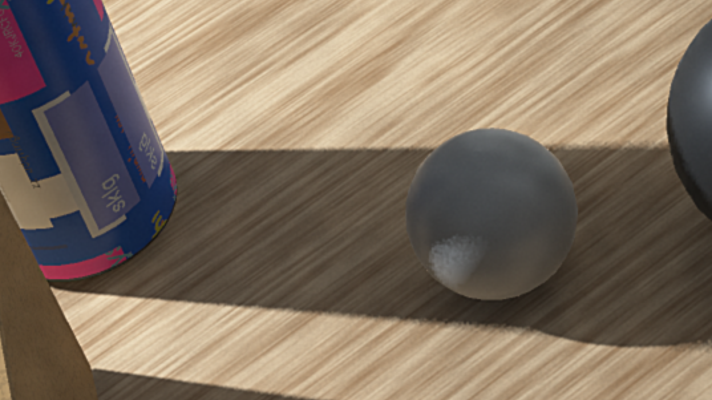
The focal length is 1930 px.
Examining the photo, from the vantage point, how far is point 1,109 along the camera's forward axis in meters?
0.477

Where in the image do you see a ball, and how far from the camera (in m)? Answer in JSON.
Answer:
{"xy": [490, 214], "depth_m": 0.460}

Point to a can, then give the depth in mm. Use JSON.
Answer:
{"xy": [1, 28], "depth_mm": 461}

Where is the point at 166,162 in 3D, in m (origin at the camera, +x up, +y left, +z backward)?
(0.010, 0.052, -0.531)

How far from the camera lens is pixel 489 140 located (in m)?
0.470

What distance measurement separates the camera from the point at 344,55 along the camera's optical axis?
568mm

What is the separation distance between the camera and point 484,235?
46.1cm

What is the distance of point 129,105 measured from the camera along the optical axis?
0.505 m

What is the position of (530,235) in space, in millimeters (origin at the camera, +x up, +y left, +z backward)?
(-9, -42, -462)

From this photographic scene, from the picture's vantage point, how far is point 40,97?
0.478 meters

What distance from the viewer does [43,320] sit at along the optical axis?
451mm

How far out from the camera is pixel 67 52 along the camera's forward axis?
0.477 m
